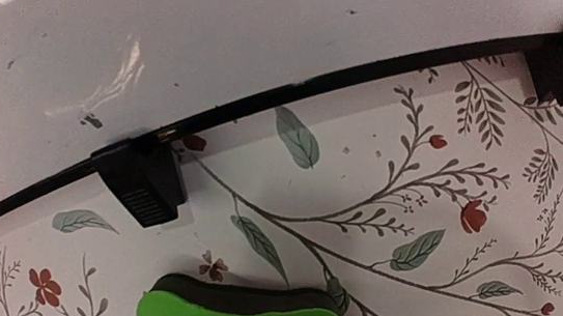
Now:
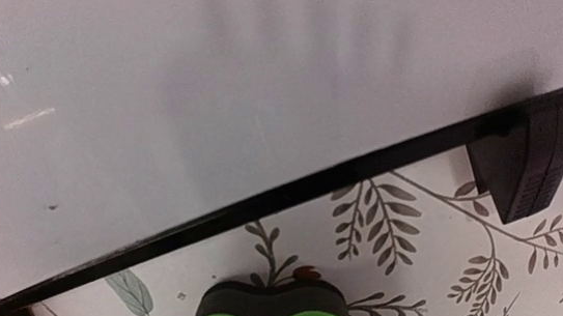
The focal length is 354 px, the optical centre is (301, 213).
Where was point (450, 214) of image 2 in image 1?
[522, 116]
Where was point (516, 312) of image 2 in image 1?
out of view
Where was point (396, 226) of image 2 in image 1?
[492, 116]
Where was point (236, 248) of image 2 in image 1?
[393, 115]
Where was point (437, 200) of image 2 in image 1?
[514, 104]
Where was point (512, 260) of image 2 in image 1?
[559, 158]
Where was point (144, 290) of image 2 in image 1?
[314, 144]
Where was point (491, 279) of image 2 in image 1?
[548, 168]
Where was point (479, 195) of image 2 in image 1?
[537, 106]
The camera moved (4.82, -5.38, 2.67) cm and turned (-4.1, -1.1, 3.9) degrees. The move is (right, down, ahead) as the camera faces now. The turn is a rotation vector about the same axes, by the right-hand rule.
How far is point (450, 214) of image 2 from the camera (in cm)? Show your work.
Same point in image 1: (522, 116)
Lens distortion: too large to triangulate
Estimated depth ≈ 8.7 cm
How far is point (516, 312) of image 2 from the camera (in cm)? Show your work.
Same point in image 1: out of view, so can't triangulate
Estimated depth ≈ 9.5 cm
